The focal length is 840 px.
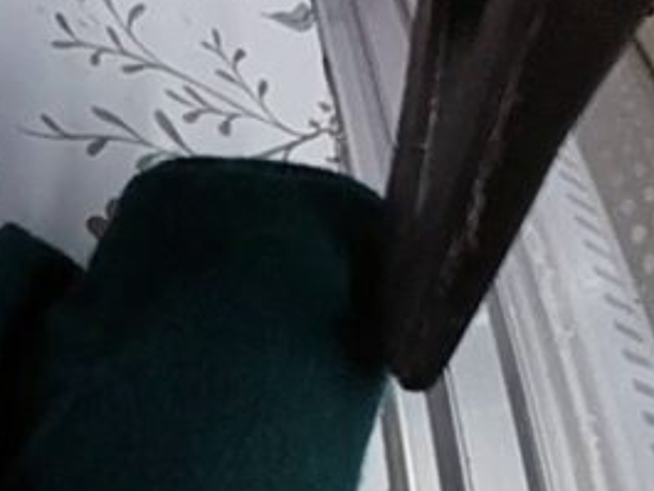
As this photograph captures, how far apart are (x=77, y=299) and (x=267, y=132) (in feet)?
0.36

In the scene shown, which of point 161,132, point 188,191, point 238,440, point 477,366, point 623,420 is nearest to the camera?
point 238,440

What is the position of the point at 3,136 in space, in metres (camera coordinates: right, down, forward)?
(-0.059, -0.020, 0.147)

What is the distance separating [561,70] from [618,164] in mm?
291

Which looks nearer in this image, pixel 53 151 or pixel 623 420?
pixel 53 151

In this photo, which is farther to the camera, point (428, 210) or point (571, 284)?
point (571, 284)

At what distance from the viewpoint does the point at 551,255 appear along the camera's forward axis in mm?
254

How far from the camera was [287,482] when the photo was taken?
0.261 ft

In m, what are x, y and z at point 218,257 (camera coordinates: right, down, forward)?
(-0.013, 0.001, 0.096)

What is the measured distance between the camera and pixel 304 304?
9.5 centimetres

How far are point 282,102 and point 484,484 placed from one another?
0.11 meters

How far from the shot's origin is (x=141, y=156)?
167mm

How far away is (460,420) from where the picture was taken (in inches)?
7.16

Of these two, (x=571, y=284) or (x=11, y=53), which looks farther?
(x=571, y=284)

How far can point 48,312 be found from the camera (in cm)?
10.0

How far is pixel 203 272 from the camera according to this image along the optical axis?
0.311 ft

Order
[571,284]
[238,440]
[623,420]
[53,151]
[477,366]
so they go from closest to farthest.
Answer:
[238,440] → [53,151] → [477,366] → [623,420] → [571,284]

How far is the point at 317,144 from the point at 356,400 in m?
0.12

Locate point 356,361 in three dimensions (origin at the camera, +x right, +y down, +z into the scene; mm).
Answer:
(3, 13, 96)

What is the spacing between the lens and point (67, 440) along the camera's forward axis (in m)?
0.08

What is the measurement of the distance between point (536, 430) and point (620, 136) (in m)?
0.22

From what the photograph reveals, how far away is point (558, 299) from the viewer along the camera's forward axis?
0.24 meters

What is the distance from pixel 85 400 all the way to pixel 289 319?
0.078 ft
